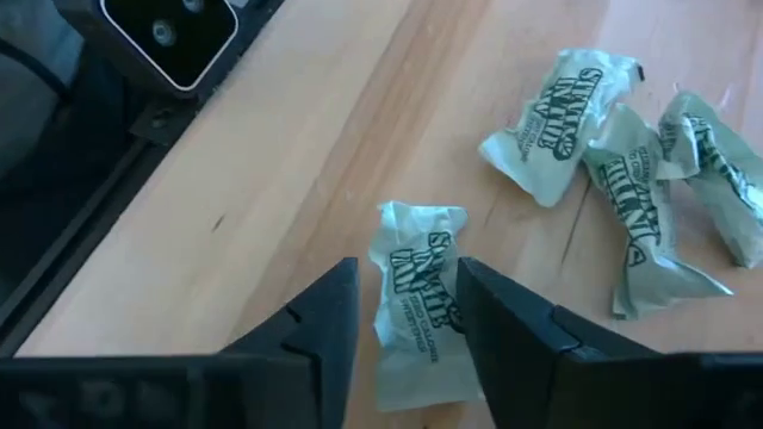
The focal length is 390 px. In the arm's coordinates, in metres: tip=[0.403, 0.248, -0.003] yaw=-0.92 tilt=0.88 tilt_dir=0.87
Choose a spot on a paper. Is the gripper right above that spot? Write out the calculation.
Paper: at (533, 150)
Where the gripper would land: (417, 279)
Error right in the picture: about 0.037 m
Error up in the picture: about 0.037 m
Picture right, in the arm's axes = (cos(yaw), sin(yaw)) = (cos(-0.92), sin(-0.92)) = (0.606, -0.796)
Picture up, in the arm's axes = (-sin(yaw), cos(yaw)) = (0.796, 0.606)
Move = error right * picture right + error up * picture up = 0.037 * (0.606, -0.796) + 0.037 * (0.796, 0.606) = (0.052, -0.007) m
Goal = tip + move = (0.403, 0.248) + (0.052, -0.007) = (0.455, 0.241) m
Distance to move = sqrt(0.052^2 + (-0.007)^2) = 0.052 m
Lined up (within 0.02 m)? 0.052 >= 0.02, so no
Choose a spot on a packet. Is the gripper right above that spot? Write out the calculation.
Packet: at (661, 281)
Where the gripper would land: (417, 279)
Error right in the picture: about 0.058 m
Error up in the picture: about -0.006 m
Picture right, in the arm's axes = (cos(yaw), sin(yaw)) = (cos(-0.92), sin(-0.92)) = (0.606, -0.796)
Picture up, in the arm's axes = (-sin(yaw), cos(yaw)) = (0.796, 0.606)
Move = error right * picture right + error up * picture up = 0.058 * (0.606, -0.796) + (-0.006) * (0.796, 0.606) = (0.030, -0.050) m
Goal = tip + move = (0.403, 0.248) + (0.030, -0.050) = (0.433, 0.198) m
Distance to move = sqrt(0.030^2 + (-0.050)^2) = 0.058 m
Lined up (within 0.02 m)? 0.058 >= 0.02, so no
